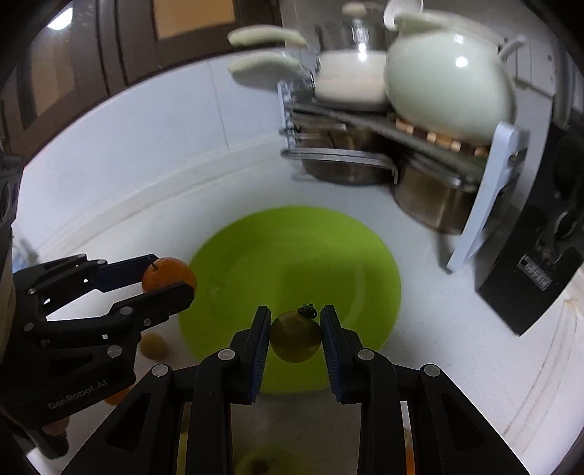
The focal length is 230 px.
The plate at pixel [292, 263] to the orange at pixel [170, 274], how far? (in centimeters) Estimated: 13.8 centimeters.
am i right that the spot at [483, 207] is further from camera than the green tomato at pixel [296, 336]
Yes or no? Yes
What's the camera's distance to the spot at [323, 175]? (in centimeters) 36.0 centimeters from the camera.
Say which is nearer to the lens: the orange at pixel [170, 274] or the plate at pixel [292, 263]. The orange is nearer.
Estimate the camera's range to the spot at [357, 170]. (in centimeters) 32.7 centimeters from the camera.
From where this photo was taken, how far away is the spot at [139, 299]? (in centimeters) Around 9.4 centimeters.
